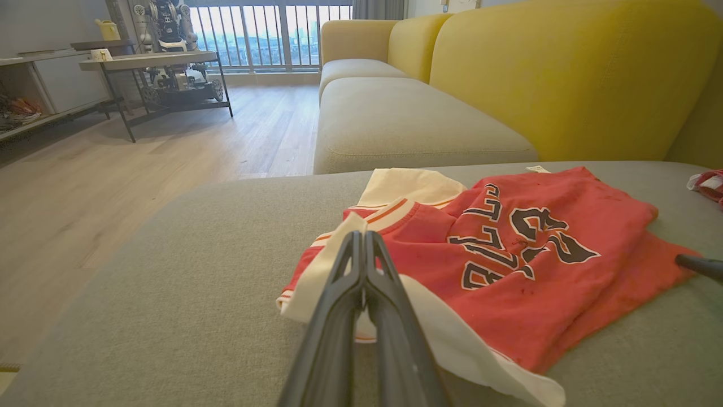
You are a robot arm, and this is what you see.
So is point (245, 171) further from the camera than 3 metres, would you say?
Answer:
No
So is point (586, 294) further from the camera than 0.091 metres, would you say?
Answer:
Yes
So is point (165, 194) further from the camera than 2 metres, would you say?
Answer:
No
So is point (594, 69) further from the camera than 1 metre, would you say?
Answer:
No
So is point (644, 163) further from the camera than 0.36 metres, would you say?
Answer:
Yes
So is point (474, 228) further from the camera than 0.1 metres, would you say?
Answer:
Yes
